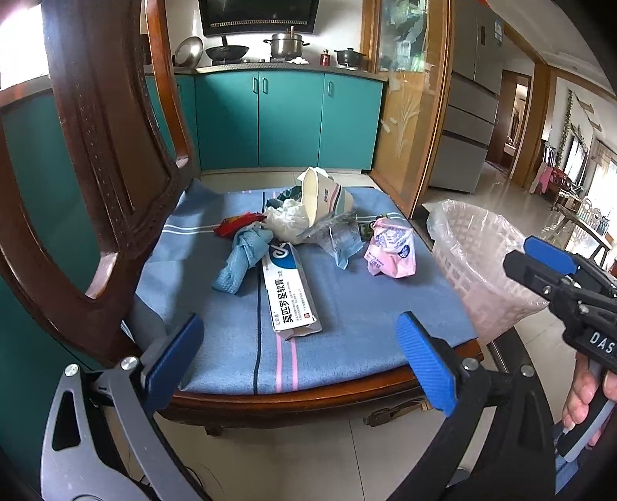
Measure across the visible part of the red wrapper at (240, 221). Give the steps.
Physical size: about 6.6 cm
Edges: (216, 235), (256, 212)
Size in pixels = sqrt((256 - 216)^2 + (235 - 212)^2) = 46 px
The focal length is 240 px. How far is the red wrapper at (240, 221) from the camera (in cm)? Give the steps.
Depth = focal length * physical size / size in pixels = 240 * 6.6 / 46 = 34.4 cm
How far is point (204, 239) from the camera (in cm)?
35.3
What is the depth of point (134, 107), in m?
0.208
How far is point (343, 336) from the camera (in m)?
0.231
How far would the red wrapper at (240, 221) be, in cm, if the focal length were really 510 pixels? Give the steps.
Depth = focal length * physical size / size in pixels = 510 * 6.6 / 46 = 73.2 cm
